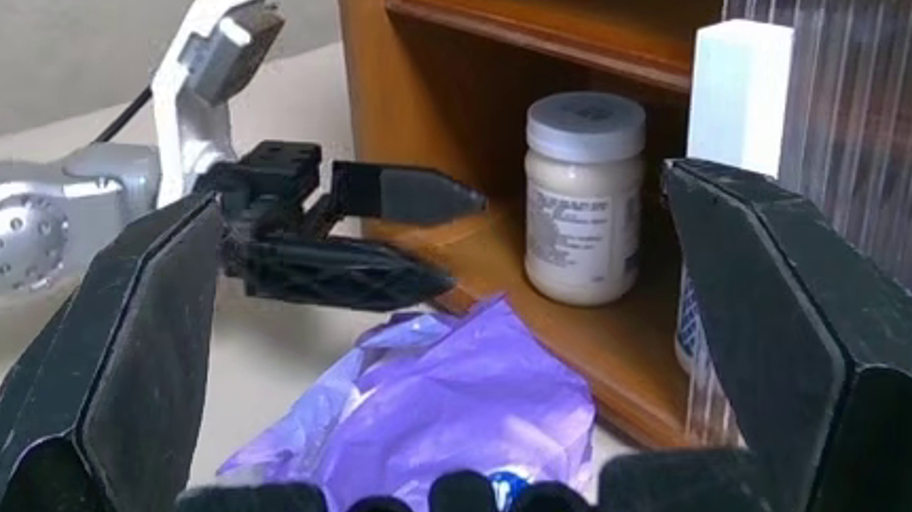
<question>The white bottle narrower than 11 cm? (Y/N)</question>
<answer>Y</answer>
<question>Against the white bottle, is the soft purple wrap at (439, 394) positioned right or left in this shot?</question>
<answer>left</answer>
